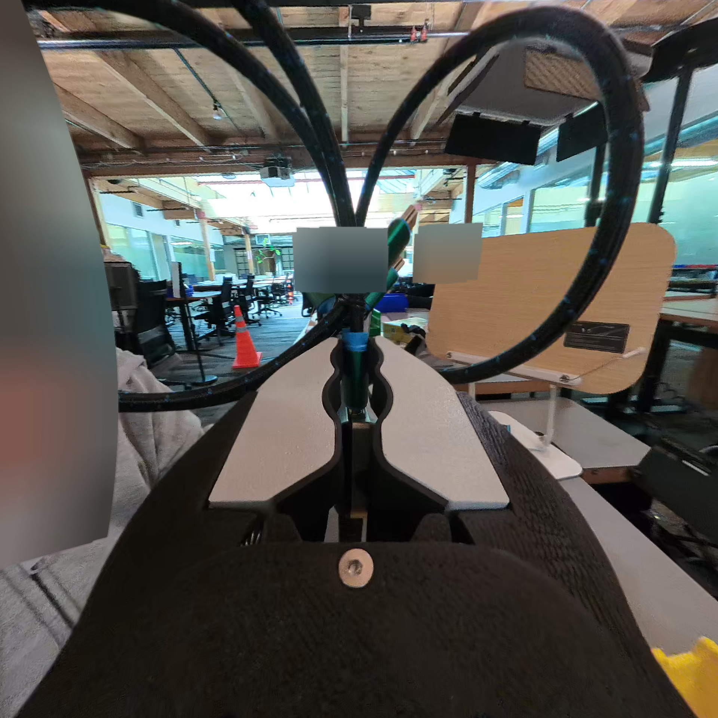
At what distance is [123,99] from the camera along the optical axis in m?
3.940

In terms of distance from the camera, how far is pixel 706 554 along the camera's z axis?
16.42 inches

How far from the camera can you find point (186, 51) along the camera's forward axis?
323.8cm

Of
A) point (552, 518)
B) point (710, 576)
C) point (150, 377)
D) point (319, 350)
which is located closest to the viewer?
point (552, 518)

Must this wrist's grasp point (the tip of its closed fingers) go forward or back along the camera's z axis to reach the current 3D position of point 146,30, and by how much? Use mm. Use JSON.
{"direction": "forward", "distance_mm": 2551}

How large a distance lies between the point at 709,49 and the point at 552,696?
2389 millimetres

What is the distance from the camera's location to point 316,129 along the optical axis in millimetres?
94

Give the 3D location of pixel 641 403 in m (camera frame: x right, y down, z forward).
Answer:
(1.910, 0.300, 2.037)

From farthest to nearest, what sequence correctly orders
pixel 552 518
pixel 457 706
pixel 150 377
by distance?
pixel 150 377 → pixel 552 518 → pixel 457 706

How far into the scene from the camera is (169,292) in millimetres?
3096

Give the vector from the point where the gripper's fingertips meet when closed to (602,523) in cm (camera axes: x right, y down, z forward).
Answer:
(31.7, 22.2, 24.8)

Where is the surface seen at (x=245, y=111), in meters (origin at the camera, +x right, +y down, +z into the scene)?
(-1.669, -3.655, 4.444)

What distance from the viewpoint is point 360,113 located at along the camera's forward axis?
4793 mm

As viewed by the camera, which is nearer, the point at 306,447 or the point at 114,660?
the point at 114,660

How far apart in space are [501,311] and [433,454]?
0.515 metres

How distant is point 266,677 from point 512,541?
45mm

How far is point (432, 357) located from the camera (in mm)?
924

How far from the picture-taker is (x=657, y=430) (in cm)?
183.6

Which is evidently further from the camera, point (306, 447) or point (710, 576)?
point (710, 576)

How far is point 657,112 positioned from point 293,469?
5.703 m

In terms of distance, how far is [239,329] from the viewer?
3.292 meters

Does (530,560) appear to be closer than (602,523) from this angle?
Yes

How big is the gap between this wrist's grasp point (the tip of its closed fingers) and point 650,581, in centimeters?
43.3

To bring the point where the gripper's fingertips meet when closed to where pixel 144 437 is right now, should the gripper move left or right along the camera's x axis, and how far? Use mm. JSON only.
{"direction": "left", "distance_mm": 218}

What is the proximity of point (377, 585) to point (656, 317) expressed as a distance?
512 mm

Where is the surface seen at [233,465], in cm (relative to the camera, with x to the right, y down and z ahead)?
(-3.0, 2.5, 7.2)

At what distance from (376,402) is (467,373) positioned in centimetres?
3.6
